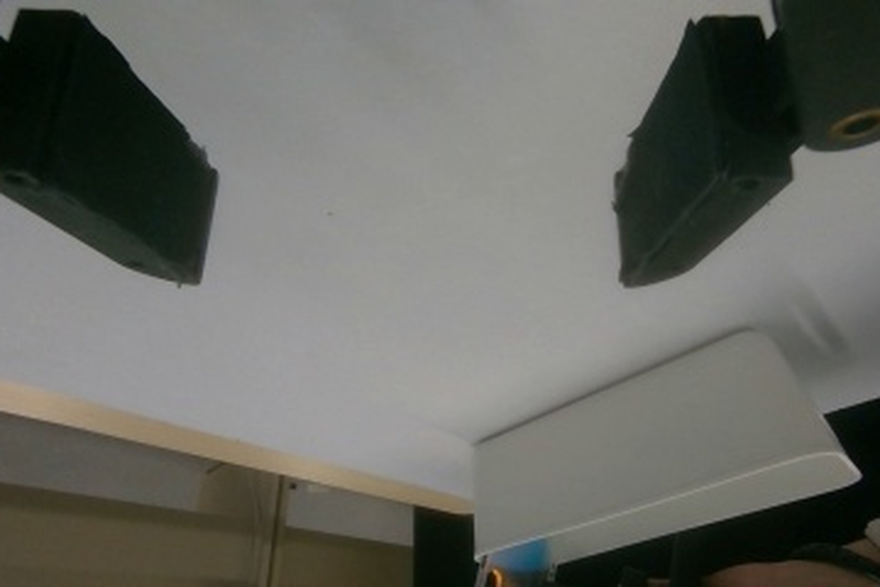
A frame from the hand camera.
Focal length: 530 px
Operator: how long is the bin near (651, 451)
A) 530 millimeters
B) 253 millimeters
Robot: B
